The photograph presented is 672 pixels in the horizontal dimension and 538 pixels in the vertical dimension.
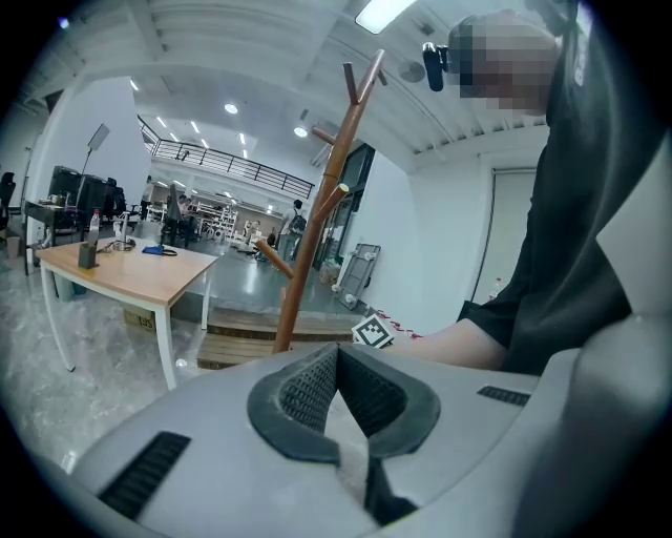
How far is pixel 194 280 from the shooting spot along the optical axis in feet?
2.365

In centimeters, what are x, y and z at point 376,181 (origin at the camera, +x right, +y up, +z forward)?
(78.3, 166.7, 280.7)

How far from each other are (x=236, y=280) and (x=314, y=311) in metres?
1.261

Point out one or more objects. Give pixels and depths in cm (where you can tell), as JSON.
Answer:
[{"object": "tall brown wooden coat rack", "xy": [306, 244], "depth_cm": 28.2}, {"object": "light wooden table", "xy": [127, 274]}, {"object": "bare forearm", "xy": [462, 342]}]

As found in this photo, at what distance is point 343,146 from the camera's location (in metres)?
0.265

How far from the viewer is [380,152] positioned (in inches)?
72.16

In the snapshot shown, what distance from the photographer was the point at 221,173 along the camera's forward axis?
4238 mm

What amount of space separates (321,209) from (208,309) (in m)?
1.711

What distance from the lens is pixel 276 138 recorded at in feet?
13.786

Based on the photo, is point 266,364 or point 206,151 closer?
point 266,364

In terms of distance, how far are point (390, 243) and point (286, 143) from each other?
509.4 cm

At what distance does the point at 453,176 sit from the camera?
152.5 centimetres

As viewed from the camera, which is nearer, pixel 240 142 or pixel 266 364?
pixel 266 364

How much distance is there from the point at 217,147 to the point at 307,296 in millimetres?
5831

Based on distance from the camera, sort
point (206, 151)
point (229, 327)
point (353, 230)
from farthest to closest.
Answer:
point (206, 151) → point (353, 230) → point (229, 327)

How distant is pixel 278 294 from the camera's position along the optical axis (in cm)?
215.8

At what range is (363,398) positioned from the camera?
0.075 meters

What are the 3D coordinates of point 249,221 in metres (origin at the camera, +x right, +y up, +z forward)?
(-2.992, 1.592, 4.981)
